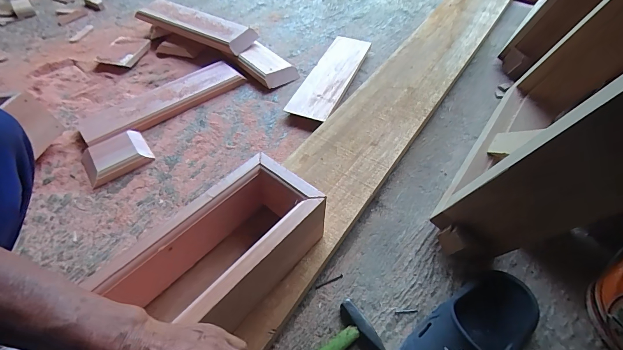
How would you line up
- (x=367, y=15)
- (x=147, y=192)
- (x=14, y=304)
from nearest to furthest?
(x=14, y=304) → (x=147, y=192) → (x=367, y=15)

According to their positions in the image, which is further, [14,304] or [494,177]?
[494,177]

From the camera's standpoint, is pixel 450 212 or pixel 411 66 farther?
pixel 411 66

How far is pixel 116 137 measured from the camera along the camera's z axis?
716mm

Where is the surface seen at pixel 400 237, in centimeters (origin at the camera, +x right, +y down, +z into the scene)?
(16.4, 11.6, 59.6)

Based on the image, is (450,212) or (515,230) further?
(450,212)

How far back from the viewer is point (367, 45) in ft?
3.183

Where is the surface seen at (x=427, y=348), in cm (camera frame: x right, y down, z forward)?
(15.6, 23.5, 43.9)

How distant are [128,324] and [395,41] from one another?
3.447ft

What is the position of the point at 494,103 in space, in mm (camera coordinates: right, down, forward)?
(480, -188, 851)

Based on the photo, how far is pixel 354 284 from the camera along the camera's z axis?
0.544 metres

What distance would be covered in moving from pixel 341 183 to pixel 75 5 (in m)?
1.311

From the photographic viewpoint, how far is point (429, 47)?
3.099ft

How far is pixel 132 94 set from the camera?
2.815 ft

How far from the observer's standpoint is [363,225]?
2.017 feet

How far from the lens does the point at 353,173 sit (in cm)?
65.0

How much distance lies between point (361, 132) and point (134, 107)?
1.832 ft

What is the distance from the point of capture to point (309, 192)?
18.84 inches

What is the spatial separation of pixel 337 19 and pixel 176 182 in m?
0.835

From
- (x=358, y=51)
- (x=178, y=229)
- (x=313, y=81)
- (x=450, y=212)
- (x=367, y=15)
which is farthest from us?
(x=367, y=15)

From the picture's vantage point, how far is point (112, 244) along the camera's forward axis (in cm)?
58.5

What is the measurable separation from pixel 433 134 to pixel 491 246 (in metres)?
0.340

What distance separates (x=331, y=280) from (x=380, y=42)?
0.816 metres
